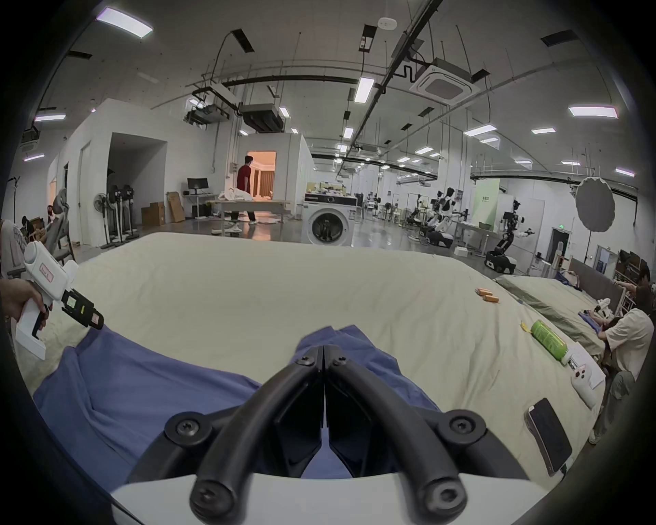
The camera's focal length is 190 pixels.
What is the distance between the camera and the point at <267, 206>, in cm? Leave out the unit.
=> 200.0
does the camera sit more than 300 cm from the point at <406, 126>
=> Yes
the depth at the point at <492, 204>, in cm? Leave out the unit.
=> 364.5
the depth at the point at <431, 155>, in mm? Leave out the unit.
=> 6914
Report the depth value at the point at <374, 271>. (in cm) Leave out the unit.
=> 71.8
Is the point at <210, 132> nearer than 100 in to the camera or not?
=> No
